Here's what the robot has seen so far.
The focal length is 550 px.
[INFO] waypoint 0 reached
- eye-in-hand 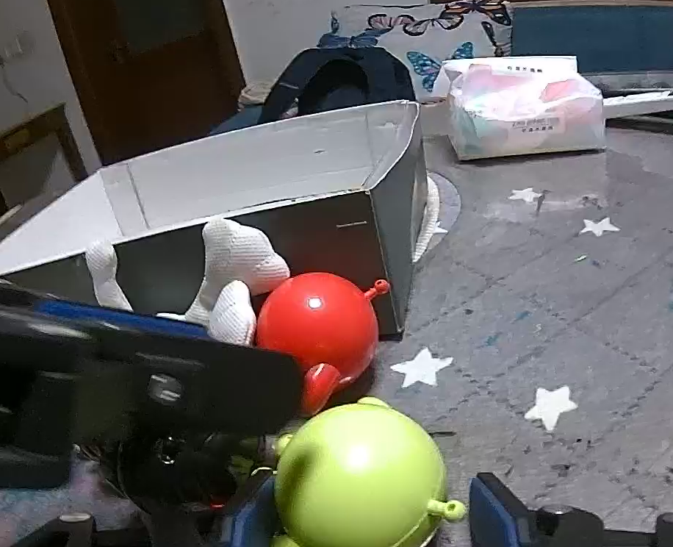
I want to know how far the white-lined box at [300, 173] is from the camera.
0.42 m.

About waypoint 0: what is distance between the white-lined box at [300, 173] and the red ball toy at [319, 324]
0.24 m.

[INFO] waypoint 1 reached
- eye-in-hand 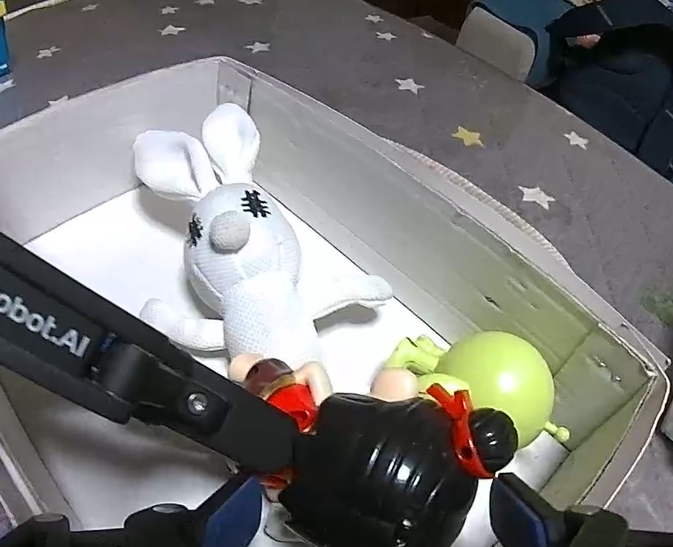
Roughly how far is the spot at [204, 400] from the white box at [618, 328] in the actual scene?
0.15 m.

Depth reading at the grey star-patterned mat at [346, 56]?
0.48 m.

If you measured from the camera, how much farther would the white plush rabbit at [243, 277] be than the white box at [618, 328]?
0.03 m.

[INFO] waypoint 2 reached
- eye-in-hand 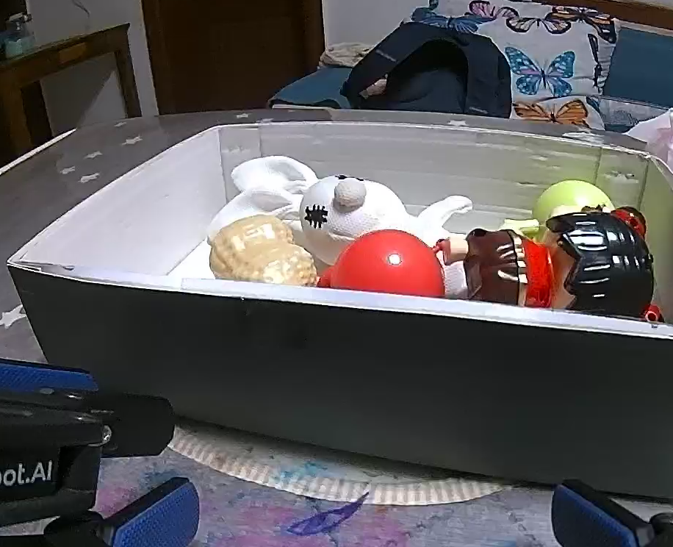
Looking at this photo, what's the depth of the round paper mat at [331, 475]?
0.19 m.

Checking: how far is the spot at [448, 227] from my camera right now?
0.34 m.

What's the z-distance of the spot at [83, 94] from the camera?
2.57 m.

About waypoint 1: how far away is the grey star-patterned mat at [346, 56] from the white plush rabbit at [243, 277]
0.33 m.

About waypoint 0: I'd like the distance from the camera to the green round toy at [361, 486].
0.12 m.

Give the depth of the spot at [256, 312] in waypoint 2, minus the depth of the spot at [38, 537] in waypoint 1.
0.10 m.

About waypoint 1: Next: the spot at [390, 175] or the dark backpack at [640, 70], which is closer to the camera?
The spot at [390, 175].

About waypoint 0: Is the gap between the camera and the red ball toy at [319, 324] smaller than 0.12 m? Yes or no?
No.

